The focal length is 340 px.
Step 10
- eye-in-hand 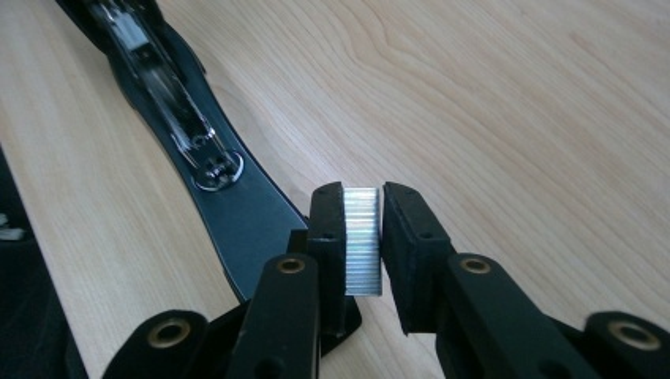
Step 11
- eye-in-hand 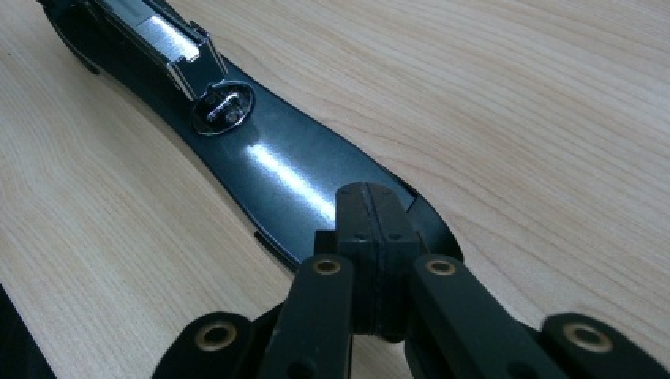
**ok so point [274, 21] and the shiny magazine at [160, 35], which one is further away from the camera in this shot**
Point [274, 21].

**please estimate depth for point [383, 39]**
I'd estimate 6.8 inches.

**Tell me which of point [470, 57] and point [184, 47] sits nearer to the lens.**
Point [184, 47] is closest.

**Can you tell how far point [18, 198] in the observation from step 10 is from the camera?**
11.7 inches from the camera.

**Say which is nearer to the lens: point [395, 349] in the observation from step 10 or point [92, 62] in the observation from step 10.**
Point [395, 349] in the observation from step 10.

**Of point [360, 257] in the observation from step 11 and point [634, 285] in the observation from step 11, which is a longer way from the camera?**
I think point [634, 285] in the observation from step 11.

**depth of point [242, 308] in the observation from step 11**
Maybe 4.8 inches.

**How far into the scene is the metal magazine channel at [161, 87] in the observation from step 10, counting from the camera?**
The camera is 7.1 inches from the metal magazine channel at [161, 87] in the observation from step 10.

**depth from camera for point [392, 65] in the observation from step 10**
Somewhere near 9.2 inches.

